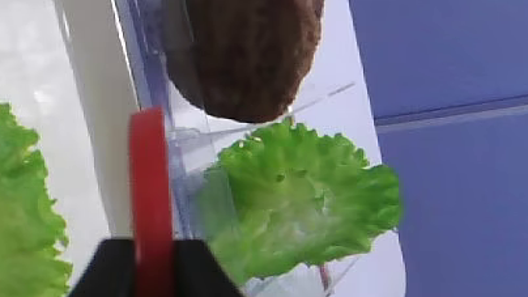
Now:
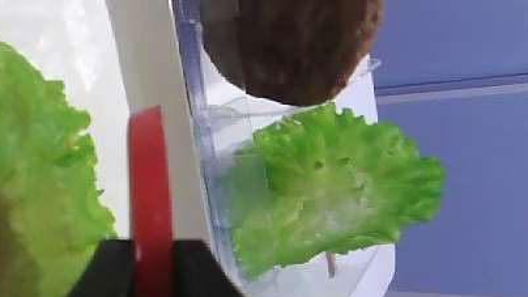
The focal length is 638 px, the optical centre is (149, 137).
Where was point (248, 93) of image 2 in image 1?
[209, 114]
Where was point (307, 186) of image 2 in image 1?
[272, 198]
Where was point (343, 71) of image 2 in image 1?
[287, 88]
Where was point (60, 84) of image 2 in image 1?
[8, 106]
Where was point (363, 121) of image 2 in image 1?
[316, 134]
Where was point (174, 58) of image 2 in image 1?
[127, 85]
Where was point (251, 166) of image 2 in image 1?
[219, 182]
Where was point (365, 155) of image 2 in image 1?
[321, 166]
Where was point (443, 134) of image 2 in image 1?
[465, 158]
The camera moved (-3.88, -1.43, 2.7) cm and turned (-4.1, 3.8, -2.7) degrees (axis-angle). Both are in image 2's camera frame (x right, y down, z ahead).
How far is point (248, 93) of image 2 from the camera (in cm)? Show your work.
Match in image 1: (209, 114)
Lens distortion: small
With the camera's turn undone = (209, 114) rotated by (4.1, -3.8, 2.7) degrees = (169, 70)
Parallax in x = 169 − 248 = -79 px
Pixels from centre = 169 − 149 = 20 px
Depth = (focal length × move right − pixels from centre × move ahead) ÷ parallax = (638 × (-3.88) − 20 × 2.7) ÷ (-79) = (-2475.44 − 54) ÷ (-79) = -2529.44 ÷ (-79) = 32.0 cm
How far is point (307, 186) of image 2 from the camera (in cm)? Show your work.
Match in image 1: (272, 198)
Lens distortion: small
With the camera's turn undone = (272, 198) rotated by (4.1, -3.8, 2.7) degrees = (226, 156)
Parallax in x = 226 − 307 = -81 px
Pixels from centre = 226 − 149 = 77 px
Depth = (focal length × move right − pixels from centre × move ahead) ÷ parallax = (638 × (-3.88) − 77 × 2.7) ÷ (-81) = (-2475.44 − 207.9) ÷ (-81) = -2683.34 ÷ (-81) = 33.1 cm
